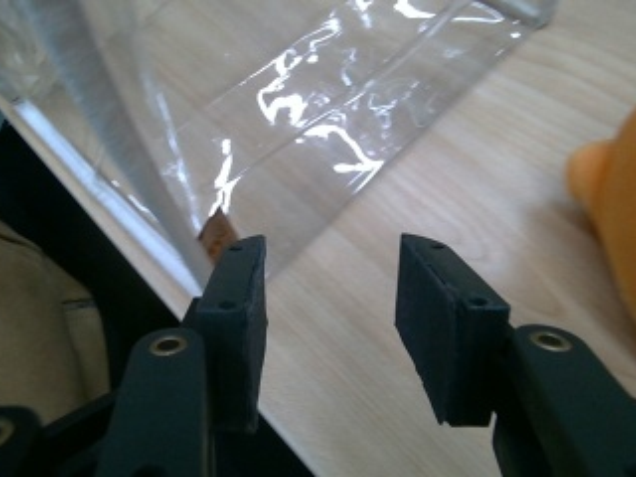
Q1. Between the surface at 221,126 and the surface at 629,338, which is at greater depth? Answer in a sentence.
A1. Of the surface at 221,126 and the surface at 629,338, the one farther from the camera is the surface at 221,126.

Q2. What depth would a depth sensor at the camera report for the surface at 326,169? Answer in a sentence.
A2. The surface at 326,169 has a depth from the camera of 22.5 cm.

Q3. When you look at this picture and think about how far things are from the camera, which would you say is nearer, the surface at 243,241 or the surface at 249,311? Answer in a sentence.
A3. Of the surface at 249,311 and the surface at 243,241, the one nearer the lens is the surface at 249,311.

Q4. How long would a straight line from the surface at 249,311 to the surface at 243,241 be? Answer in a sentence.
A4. The distance of the surface at 249,311 from the surface at 243,241 is about 3.6 cm.

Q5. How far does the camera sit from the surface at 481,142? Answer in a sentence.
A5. The depth at the surface at 481,142 is 22.5 cm.

